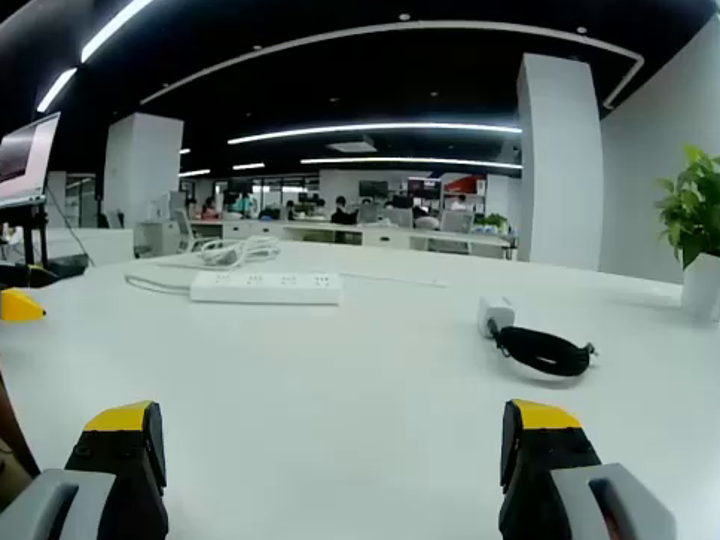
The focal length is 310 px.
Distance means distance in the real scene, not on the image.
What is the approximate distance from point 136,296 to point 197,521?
41.0cm

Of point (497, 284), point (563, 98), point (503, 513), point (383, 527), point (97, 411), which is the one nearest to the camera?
point (503, 513)

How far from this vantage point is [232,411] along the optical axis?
17.4 centimetres

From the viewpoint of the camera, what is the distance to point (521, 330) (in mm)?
276

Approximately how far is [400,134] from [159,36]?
4047mm

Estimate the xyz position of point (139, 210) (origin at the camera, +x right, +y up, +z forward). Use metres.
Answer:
(-3.182, 0.881, 3.684)

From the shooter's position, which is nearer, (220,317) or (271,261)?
(220,317)

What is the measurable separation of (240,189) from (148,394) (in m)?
5.222

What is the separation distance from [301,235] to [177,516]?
307.3cm

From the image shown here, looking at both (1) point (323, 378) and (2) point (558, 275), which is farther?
(2) point (558, 275)

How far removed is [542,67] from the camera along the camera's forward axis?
224.2 cm

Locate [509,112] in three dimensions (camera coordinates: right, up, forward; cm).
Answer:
(215.5, 220.5, 367.8)

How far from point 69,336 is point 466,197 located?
5660mm

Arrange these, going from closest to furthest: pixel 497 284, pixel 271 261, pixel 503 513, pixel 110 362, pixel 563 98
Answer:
pixel 503 513 → pixel 110 362 → pixel 497 284 → pixel 271 261 → pixel 563 98

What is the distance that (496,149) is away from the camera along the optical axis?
492.9 cm

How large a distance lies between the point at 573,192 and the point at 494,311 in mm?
2904

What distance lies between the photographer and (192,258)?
72.5 cm

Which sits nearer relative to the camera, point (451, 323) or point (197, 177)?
point (451, 323)

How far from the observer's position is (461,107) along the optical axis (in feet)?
12.781

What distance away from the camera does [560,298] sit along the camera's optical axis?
1.776ft

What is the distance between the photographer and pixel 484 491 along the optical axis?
0.386 feet

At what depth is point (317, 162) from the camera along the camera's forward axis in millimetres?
4997

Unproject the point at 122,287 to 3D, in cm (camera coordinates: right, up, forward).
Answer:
(-40.7, -3.1, 42.9)
